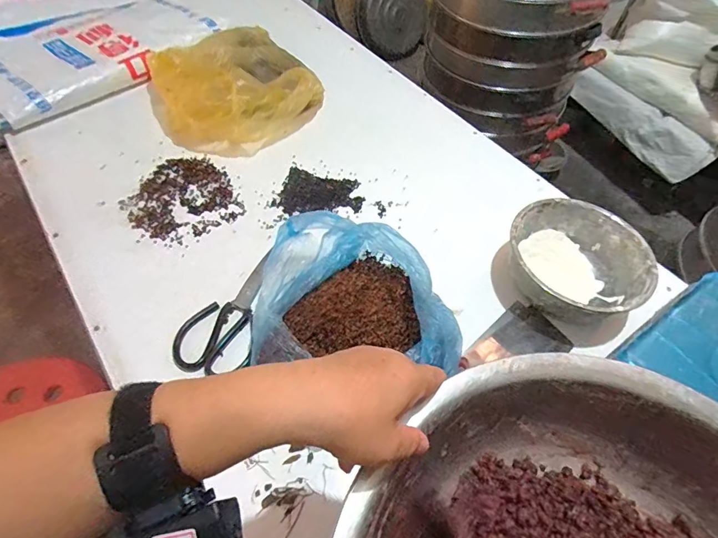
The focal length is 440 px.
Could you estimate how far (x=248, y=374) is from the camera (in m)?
0.257

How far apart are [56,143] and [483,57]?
1257 millimetres

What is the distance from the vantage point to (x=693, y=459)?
0.362 m

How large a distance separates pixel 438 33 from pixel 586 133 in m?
0.942

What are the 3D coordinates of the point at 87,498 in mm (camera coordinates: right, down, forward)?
(-134, 114, 216)

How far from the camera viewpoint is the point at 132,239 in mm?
678

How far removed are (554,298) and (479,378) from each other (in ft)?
0.994

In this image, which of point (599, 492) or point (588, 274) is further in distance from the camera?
point (588, 274)

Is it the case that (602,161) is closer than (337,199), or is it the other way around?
(337,199)

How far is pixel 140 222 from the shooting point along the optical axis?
2.304ft

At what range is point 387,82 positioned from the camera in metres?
1.030

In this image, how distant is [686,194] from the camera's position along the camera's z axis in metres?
1.748

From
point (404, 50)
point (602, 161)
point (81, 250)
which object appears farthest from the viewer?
point (404, 50)

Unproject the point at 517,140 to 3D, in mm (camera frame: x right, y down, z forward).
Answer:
(543, -442, 1500)

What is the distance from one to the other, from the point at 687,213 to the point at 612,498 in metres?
1.816

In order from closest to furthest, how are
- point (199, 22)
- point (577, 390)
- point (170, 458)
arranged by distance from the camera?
point (170, 458) < point (577, 390) < point (199, 22)

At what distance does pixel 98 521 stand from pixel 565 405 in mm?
353

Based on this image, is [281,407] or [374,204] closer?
[281,407]

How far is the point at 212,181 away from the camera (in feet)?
2.534

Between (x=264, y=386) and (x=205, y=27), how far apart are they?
3.252ft

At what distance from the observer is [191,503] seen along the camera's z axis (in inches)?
9.47

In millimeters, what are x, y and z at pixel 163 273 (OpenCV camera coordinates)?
(-291, 7, 653)

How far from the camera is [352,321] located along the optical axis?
0.540m
